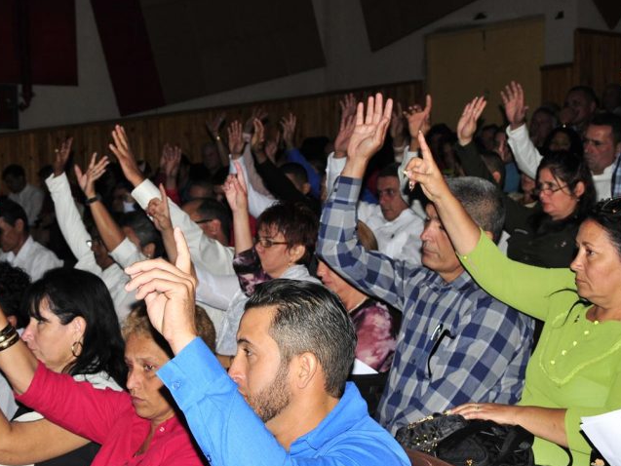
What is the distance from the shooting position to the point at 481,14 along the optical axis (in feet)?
34.3

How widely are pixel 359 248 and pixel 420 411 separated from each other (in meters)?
0.62

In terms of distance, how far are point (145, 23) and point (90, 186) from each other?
22.8ft

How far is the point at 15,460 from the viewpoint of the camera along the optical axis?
2.60 metres

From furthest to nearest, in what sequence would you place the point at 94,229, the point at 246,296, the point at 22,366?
the point at 94,229 > the point at 246,296 > the point at 22,366

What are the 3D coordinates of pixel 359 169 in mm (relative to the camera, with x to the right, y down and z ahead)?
(164, -215, 3330)

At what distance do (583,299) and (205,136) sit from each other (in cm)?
881

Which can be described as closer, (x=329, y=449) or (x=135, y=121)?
(x=329, y=449)

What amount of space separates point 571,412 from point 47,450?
1.40 metres

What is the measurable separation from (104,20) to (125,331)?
9.14 metres

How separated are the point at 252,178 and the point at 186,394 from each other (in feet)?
16.5

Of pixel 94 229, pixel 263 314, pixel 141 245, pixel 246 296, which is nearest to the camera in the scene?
pixel 263 314

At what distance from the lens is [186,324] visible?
1566mm

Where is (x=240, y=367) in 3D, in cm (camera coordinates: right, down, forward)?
(-13, 25, 183)

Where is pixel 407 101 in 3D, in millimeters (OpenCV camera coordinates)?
(1085, -1462, 11021)

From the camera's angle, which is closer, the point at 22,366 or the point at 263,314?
the point at 263,314

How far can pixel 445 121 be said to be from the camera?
1069cm

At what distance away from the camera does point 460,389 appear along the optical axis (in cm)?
301

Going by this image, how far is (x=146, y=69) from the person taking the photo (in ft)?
37.2

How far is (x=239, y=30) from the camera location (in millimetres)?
11650

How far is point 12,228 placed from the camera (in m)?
5.53

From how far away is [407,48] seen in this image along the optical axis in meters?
11.2

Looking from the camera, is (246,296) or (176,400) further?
(246,296)
